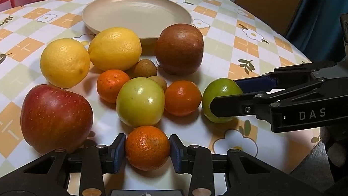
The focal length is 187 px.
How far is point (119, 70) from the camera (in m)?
0.200
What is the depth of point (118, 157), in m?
0.109
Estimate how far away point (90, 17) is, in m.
0.305
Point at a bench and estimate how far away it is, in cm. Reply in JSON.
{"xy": [0, 79], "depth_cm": 20.5}
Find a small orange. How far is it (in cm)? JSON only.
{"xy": [147, 147], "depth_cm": 13.3}
